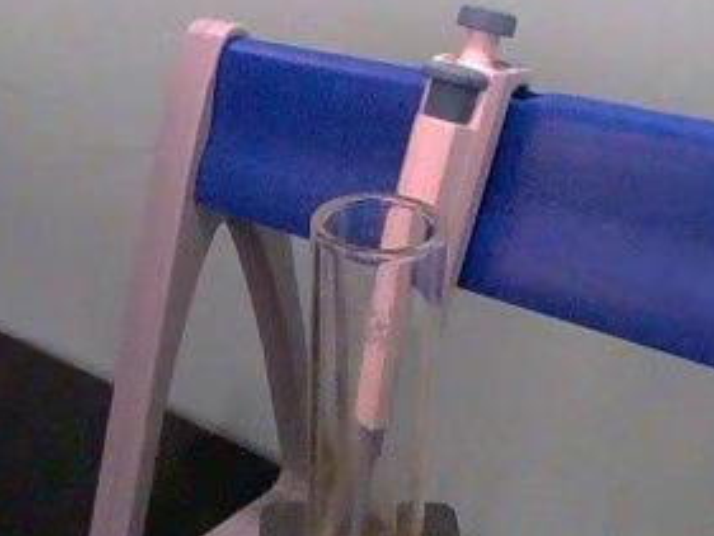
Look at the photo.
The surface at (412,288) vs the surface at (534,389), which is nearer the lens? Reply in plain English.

The surface at (412,288) is closer to the camera.

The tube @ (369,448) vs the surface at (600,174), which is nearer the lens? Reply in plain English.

The tube @ (369,448) is closer to the camera.

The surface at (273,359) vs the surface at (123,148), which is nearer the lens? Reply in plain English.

The surface at (273,359) is closer to the camera.

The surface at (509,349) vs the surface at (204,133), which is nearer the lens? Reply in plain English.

The surface at (204,133) is closer to the camera.

